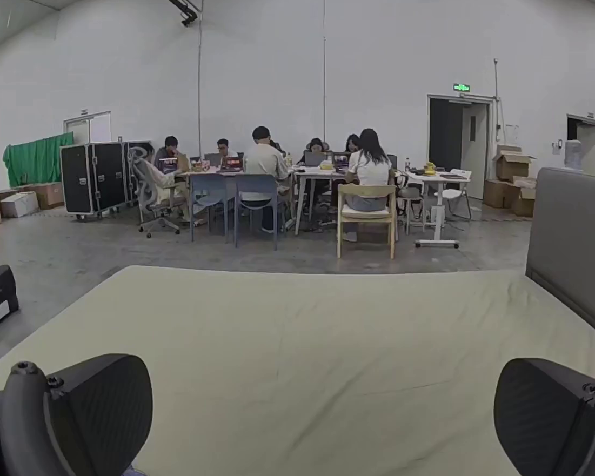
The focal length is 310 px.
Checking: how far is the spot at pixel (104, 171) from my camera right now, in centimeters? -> 459.0 centimeters
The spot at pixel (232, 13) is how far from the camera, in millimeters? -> 5072 millimeters
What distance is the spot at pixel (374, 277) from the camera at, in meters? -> 1.323 meters
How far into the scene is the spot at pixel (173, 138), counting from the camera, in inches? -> 183.7 inches
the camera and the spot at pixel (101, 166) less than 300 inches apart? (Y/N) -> Y
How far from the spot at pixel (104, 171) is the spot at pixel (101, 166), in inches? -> 3.9 inches
